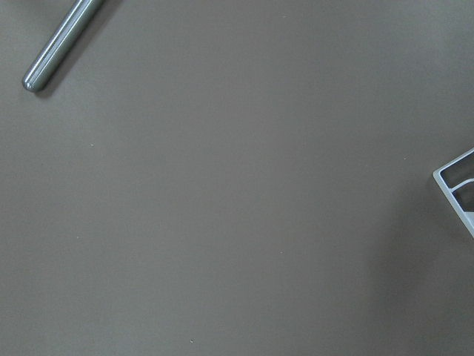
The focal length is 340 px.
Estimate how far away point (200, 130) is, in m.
0.43
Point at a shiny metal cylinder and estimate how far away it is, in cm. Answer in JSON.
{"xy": [56, 44], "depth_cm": 43.7}
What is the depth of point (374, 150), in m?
0.42
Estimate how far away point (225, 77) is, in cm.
43.4
